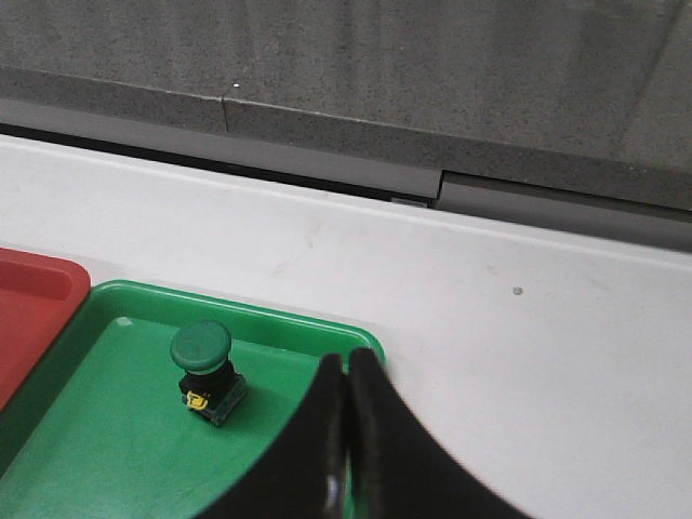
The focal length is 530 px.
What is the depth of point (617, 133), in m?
0.499
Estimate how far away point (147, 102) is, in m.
0.543
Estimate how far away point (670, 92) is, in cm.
55.8
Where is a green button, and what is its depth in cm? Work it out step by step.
Location: (200, 346)
Endpoints: (171, 347), (229, 347)
Size in pixels = 229 - 171 = 58 px
Actual size ≈ 3.6 cm
Distance from the camera = focal length · actual size / size in pixels = 530 · 3.6 / 58 = 32.9 cm
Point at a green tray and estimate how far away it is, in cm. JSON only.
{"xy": [114, 448], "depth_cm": 37.0}
